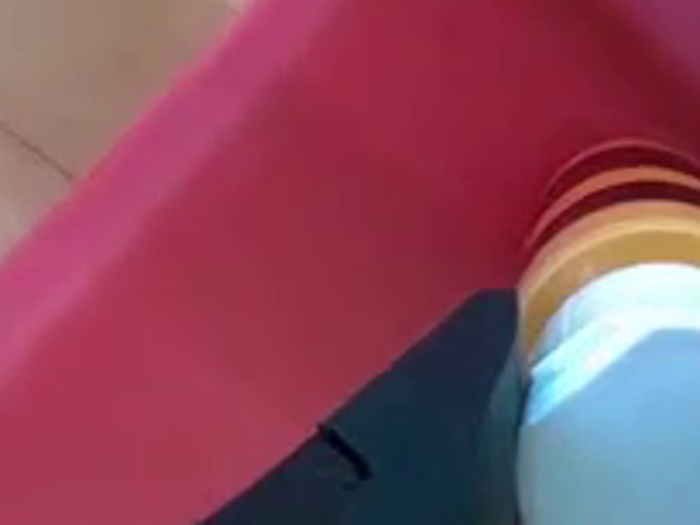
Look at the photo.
The spot at pixel (x=629, y=228) and the spot at pixel (x=468, y=156): how much farther off is the second one?
A) 7.5cm
B) 11.6cm
C) 17.8cm
A)
The white-capped orange paint bottle located at (x=667, y=403) and the spot at pixel (x=355, y=303): how much farther off is the second one?
A) 9.9cm
B) 21.0cm
A)
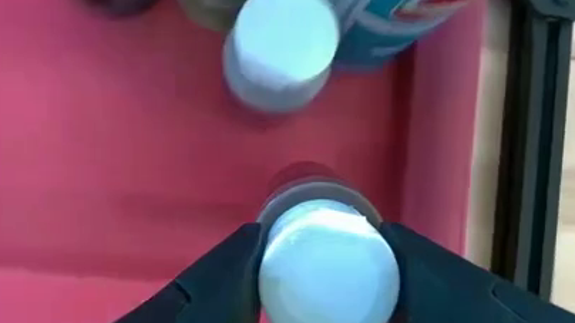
The white-capped bottle located at (x=323, y=269) and the spot at pixel (x=565, y=33): how much farther off is the second one?
A) 12.9cm
B) 8.6cm
C) 5.8cm
D) 3.9cm
A)
The bottles located at (x=276, y=0) and the spot at pixel (x=231, y=17): how much farther off is the second one?
A) 6.6cm
B) 13.5cm
C) 3.2cm
A)
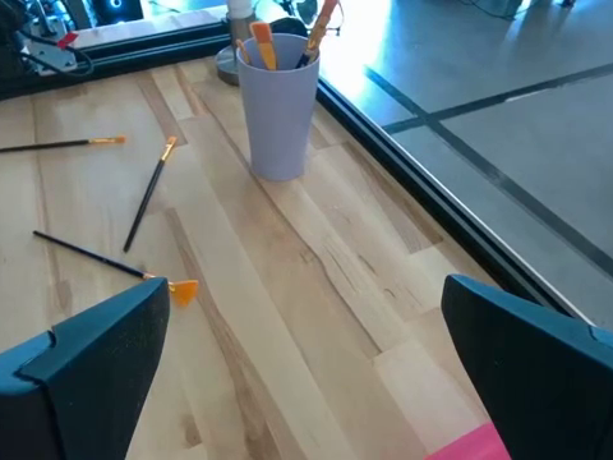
The spot at pixel (x=540, y=95) and the spot at pixel (x=514, y=37): how much farther off is the second one?
A) 48.0cm
B) 5.4cm
C) 11.2cm
D) 23.2cm
A)
The spot at pixel (x=372, y=142) and the spot at pixel (x=590, y=42): how much farther off is the second one?
A) 464.4cm
B) 984.3cm
C) 219.1cm
D) 103.3cm
C)
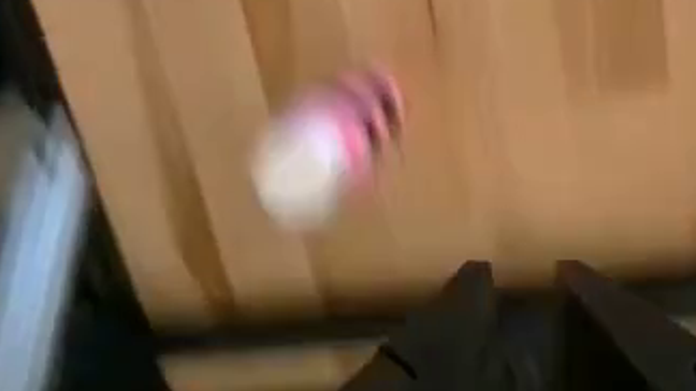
The pink bottle located at (x=325, y=153) and the spot at pixel (x=168, y=271): how much farther off is the second one?
A) 14.8cm
B) 8.7cm
C) 25.2cm
D) 43.0cm
A)
